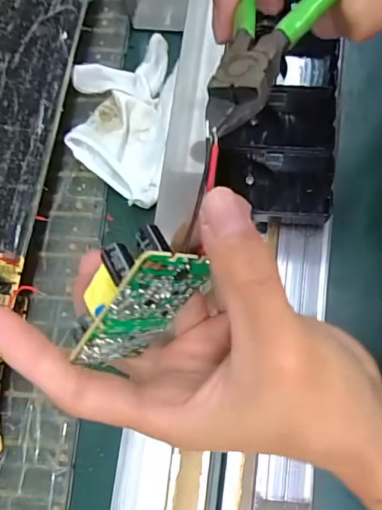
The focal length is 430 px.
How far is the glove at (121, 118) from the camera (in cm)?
33.5
